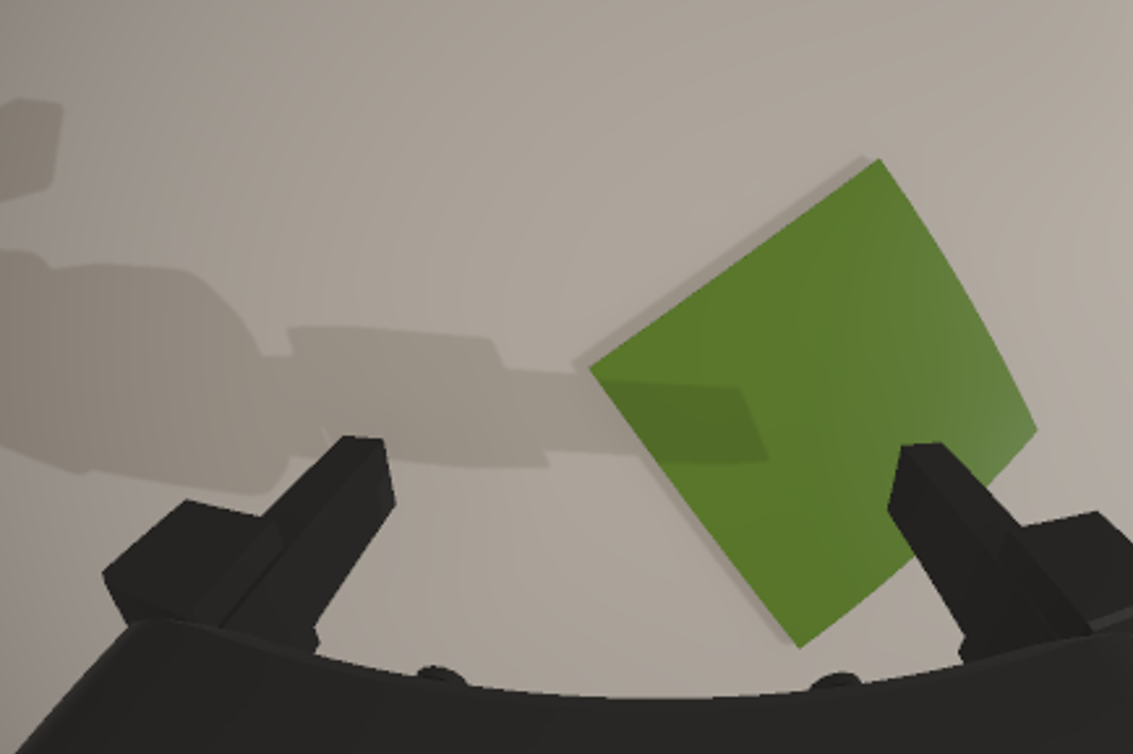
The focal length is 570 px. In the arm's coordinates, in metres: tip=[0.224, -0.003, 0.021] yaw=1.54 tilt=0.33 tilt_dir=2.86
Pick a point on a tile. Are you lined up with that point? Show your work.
Tile: pixel (818, 397)
Where the gripper would land: (634, 465)
Error right in the picture ≈ 0.045 m
Error up in the picture ≈ 0.016 m
Picture right, in the arm's axes = (cos(yaw), sin(yaw)) = (cos(1.54), sin(1.54)) = (0.031, 1.000)
Picture up, in the arm's axes = (-sin(yaw), cos(yaw)) = (-1.000, 0.031)
Move = error right × picture right + error up × picture up = 0.045 × (0.031, 1.000) + 0.016 × (-1.000, 0.031) = (-0.015, 0.045) m
New position = tip + move = (0.224, -0.003) + (-0.015, 0.045) = (0.209, 0.042) m
Distance to move = √((-0.015)² + 0.045²) = 0.047 m
Lined up (within 0.02 m)? 0.047 ≥ 0.02, so no
